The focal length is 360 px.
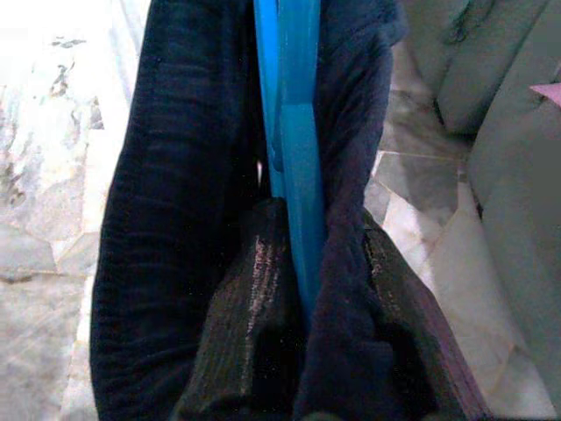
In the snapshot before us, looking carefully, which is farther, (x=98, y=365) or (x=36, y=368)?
(x=36, y=368)

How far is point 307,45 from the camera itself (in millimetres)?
70

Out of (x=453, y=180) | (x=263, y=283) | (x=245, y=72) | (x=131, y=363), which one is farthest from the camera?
(x=453, y=180)

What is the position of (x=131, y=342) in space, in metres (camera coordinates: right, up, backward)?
(-0.037, -0.034, -0.089)

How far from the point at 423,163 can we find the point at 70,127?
108.7cm

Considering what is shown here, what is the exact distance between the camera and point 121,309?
9.1cm

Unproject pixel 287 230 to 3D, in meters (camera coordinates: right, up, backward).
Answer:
(0.002, -0.005, -0.073)

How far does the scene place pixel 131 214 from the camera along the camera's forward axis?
0.326ft

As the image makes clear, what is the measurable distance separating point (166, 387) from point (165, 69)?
9.7 centimetres

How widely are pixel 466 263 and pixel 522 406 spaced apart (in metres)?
0.299

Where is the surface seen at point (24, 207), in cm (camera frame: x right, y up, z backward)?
(-68.7, 0.0, -95.5)

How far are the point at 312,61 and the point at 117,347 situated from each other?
0.081 m

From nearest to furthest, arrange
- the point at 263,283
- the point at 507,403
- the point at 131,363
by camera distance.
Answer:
1. the point at 263,283
2. the point at 131,363
3. the point at 507,403

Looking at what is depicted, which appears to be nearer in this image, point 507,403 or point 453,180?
point 507,403

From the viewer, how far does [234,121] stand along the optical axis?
12.4 centimetres

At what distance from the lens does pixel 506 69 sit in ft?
2.501

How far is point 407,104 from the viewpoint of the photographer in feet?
3.785

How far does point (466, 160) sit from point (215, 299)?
1010 mm

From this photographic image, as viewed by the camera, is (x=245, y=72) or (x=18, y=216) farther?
(x=18, y=216)

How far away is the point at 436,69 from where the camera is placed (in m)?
1.029

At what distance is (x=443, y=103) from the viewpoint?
1007 millimetres

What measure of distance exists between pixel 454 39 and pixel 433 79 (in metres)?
0.152

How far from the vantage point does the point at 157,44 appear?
4.79 inches
